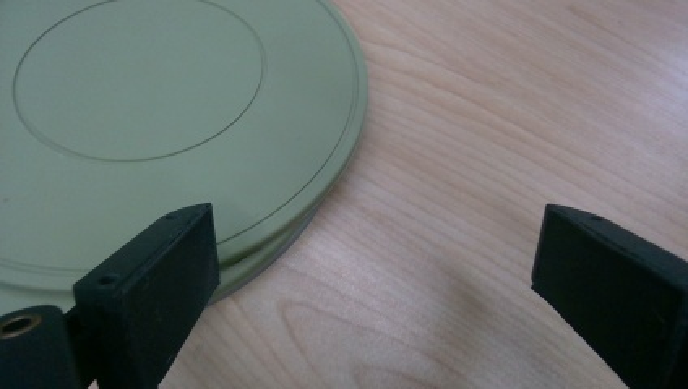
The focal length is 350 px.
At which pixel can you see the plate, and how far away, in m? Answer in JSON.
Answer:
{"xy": [148, 106], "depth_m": 0.113}

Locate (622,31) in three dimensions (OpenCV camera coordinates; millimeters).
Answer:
(155, -91, 195)

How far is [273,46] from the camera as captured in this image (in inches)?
5.79

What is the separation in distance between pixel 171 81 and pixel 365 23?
10.1cm

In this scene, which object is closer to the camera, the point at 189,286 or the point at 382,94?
the point at 189,286

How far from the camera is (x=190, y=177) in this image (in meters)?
0.104

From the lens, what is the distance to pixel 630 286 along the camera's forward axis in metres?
0.065

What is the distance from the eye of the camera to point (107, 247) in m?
0.088

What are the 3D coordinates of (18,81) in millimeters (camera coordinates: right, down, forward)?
(-115, -40, 125)

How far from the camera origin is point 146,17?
13.7 centimetres

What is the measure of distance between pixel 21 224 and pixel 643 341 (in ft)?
0.510

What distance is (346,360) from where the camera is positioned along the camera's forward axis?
4.16 inches

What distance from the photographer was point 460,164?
142mm

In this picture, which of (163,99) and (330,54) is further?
(330,54)

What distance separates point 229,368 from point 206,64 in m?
0.103

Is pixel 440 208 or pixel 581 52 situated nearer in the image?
pixel 440 208

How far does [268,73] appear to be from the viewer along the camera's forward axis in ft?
0.461

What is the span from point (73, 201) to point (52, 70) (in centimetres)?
6.0
